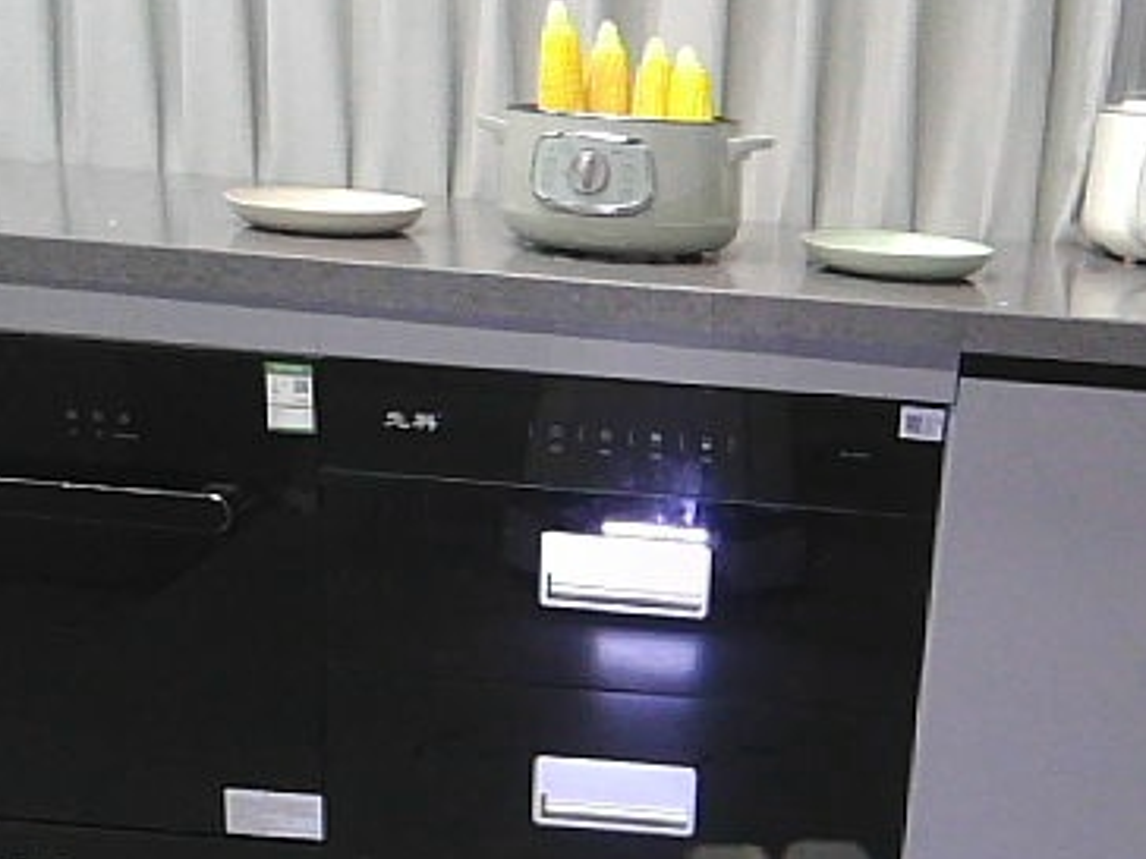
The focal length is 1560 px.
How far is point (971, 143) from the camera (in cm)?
194.5
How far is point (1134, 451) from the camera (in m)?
1.41
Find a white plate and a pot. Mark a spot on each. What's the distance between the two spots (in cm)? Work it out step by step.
White plate: at (281, 209), depth ≈ 162.2 cm
Pot: at (631, 187), depth ≈ 156.0 cm
Offset across the image ≈ 36.6 cm
Depth offset = 162.2 - 156.0 = 6.2 cm
Distance = sqrt(offset across the image^2 + depth offset^2) = sqrt(36.6^2 + 6.2^2) = 37.1 cm
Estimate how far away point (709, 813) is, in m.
1.58
